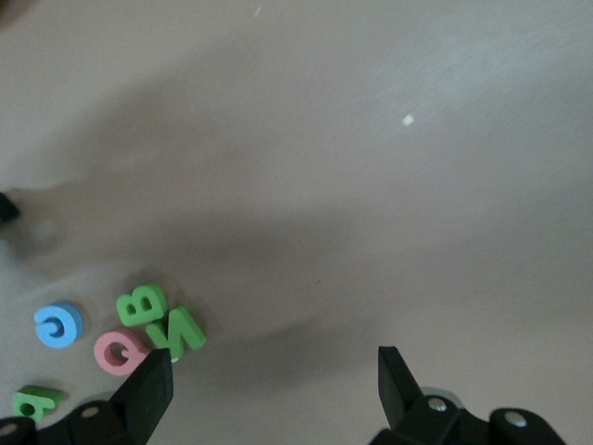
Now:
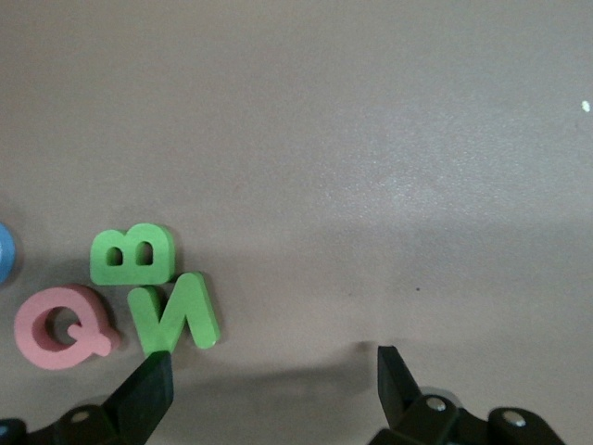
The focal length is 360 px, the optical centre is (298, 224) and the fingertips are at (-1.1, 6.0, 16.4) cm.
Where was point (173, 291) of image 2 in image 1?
[169, 321]
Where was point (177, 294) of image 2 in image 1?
[171, 322]
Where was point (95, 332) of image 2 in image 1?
[136, 351]
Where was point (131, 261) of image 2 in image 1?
[140, 310]
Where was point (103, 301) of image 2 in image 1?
[135, 333]
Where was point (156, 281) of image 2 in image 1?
[157, 317]
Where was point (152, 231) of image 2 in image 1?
[145, 290]
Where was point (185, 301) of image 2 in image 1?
[177, 325]
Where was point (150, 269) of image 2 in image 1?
[152, 311]
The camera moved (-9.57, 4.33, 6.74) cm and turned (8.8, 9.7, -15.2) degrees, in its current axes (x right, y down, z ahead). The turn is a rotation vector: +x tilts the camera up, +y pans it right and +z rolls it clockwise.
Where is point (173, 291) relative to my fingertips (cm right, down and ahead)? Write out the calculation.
Same point in image 1: (169, 321)
Lens distortion: small
Without the rotation = (169, 321) rotated by (-8.8, -9.7, 15.2) degrees = (54, 342)
Parallax in x = 54 − 173 = -119 px
Pixels from centre = 54 − 298 = -244 px
Depth = (focal length × move right − pixels from centre × move ahead) ÷ parallax = (360 × (-9.57) − (-244) × 6.74) ÷ (-119) = (-3445.2 − (-1644.56)) ÷ (-119) = -1800.64 ÷ (-119) = 15.1 cm
Right of the camera = (x − centre x) × depth ÷ focal length = (173 − 298) × 15.1 ÷ 360 = -5.2 cm
Down from the camera = (y − centre y) × depth ÷ focal length = (291 − 224) × 15.1 ÷ 360 = 2.8 cm
Offset = (right, down, depth) − fingertips = (-5.2, 2.8, 15.1) − (-1.1, 6.0, 16.4) = (-4.1, -3.2, -1.3) cm
Would closing now pinch that exact spot? no
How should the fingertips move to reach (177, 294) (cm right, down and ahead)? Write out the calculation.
Same point in image 1: (171, 322)
Lens distortion: small
Without the rotation = (171, 322) rotated by (-8.8, -9.7, 15.2) degrees = (56, 344)
Parallax in x = 56 − 177 = -121 px
Pixels from centre = 56 − 298 = -242 px
Depth = (focal length × move right − pixels from centre × move ahead) ÷ parallax = (360 × (-9.57) − (-242) × 6.74) ÷ (-121) = (-3445.2 − (-1631.08)) ÷ (-121) = -1814.12 ÷ (-121) = 15.0 cm
Right of the camera = (x − centre x) × depth ÷ focal length = (177 − 298) × 15.0 ÷ 360 = -5.0 cm
Down from the camera = (y − centre y) × depth ÷ focal length = (294 − 224) × 15.0 ÷ 360 = 2.9 cm
Offset = (right, down, depth) − fingertips = (-5.0, 2.9, 15.0) − (-1.1, 6.0, 16.4) = (-3.9, -3.1, -1.4) cm
Would closing now pinch that exact spot? no
